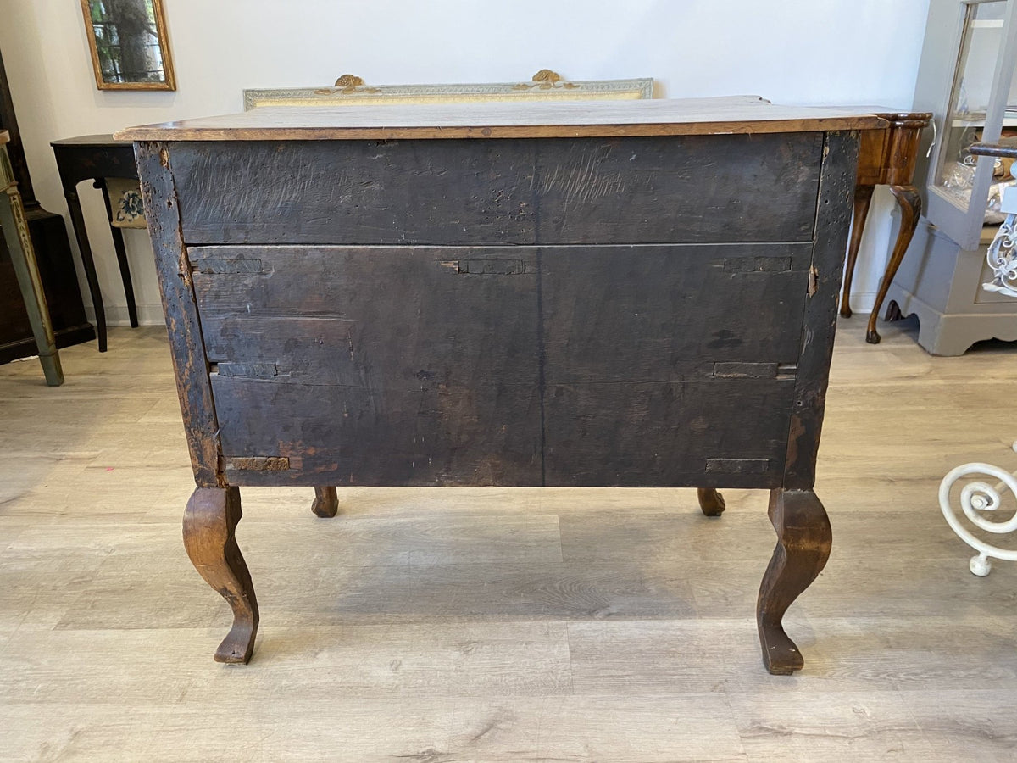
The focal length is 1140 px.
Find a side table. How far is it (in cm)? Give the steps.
Position in the image: (893, 173)
Opposite edges: (866, 340), (901, 112)
Size in pixels = √((901 - 866)² + (340 - 112)²) = 231 px
Physical size ≈ 65.6 cm
Distance from the camera = focal length · physical size / size in pixels = 1140 · 65.6 / 231 = 323.7 cm
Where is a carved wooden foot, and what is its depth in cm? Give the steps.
Position in the image: (790, 570)
Opposite edges: (772, 672), (804, 492)
Size in pixels = √((804 - 772)² + (672 - 492)²) = 183 px
Physical size ≈ 30.2 cm
Distance from the camera = focal length · physical size / size in pixels = 1140 · 30.2 / 183 = 188.1 cm
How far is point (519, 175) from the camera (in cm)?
166.0
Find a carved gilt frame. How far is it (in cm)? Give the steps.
Position in the image: (448, 91)
Opposite edges: (244, 97), (650, 87)
Size in pixels = √((650 - 244)² + (97 - 87)²) = 406 px
Physical size ≈ 124.6 cm
Distance from the camera = focal length · physical size / size in pixels = 1140 · 124.6 / 406 = 349.9 cm
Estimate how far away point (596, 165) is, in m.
1.652
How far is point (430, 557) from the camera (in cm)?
230.0
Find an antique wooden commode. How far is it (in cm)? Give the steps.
Position in the image: (502, 307)
Opposite edges: (167, 307), (832, 307)
Size in pixels = 832 - 167 = 665 px
Physical size ≈ 100.9 cm
Distance from the camera = focal length · physical size / size in pixels = 1140 · 100.9 / 665 = 173.0 cm
